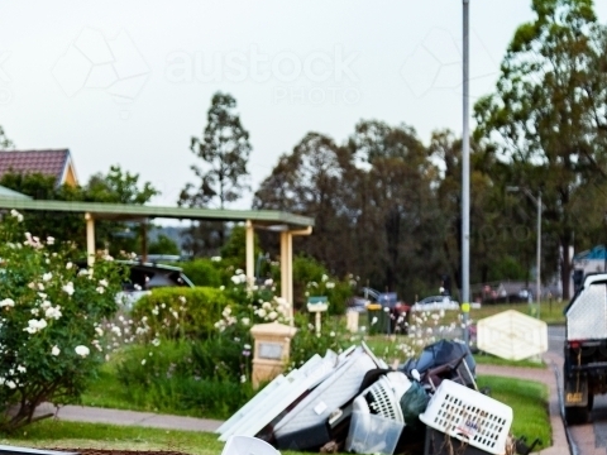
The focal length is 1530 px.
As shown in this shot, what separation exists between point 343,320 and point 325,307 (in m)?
1.16

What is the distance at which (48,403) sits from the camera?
17824 millimetres

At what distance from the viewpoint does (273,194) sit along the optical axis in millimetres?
69658

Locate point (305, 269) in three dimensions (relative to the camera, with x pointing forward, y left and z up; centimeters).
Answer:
(4414, -5, -122)

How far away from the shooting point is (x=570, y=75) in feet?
241

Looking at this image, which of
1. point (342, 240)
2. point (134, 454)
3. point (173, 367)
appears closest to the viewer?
point (134, 454)

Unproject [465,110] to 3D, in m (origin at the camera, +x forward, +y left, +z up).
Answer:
(27.57, -2.88, 2.08)

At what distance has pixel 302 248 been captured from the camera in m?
69.4

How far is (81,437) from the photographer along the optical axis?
14.8 meters

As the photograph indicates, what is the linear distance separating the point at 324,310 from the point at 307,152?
4668 cm

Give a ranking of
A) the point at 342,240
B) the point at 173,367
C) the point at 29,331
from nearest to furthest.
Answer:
the point at 29,331 < the point at 173,367 < the point at 342,240

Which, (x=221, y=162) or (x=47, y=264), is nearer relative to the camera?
(x=47, y=264)

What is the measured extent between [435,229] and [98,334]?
187 feet

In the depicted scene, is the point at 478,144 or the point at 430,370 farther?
the point at 478,144

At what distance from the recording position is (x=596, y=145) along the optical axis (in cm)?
7341

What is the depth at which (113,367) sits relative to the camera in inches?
867

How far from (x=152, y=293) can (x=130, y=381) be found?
240 inches

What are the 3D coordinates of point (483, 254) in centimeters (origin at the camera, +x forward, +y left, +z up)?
(8085, -939, -143)

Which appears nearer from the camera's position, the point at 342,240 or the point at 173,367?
the point at 173,367

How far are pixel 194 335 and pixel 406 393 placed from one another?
31.6 ft

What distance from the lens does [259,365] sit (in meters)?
19.4

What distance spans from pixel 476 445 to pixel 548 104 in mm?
60919

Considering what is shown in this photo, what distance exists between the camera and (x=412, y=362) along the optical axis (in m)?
17.3
